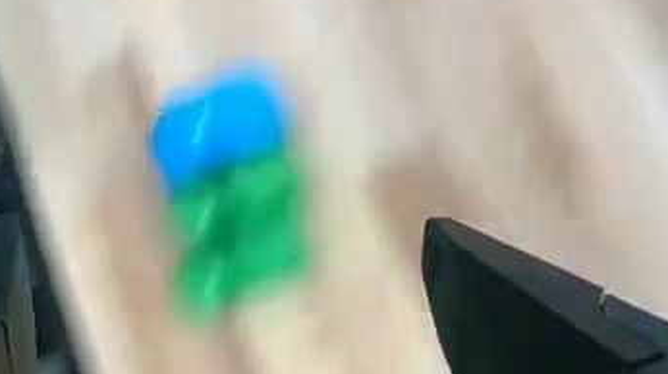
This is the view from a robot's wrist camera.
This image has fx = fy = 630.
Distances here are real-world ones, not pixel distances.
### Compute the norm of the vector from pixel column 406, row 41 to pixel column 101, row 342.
22.8 cm

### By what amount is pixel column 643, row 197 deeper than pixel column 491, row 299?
19.1 cm

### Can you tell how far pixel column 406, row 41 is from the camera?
30.4 cm

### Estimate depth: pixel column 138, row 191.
33.6 cm

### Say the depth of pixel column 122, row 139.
33.9 cm

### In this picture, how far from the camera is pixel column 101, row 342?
34.0 cm

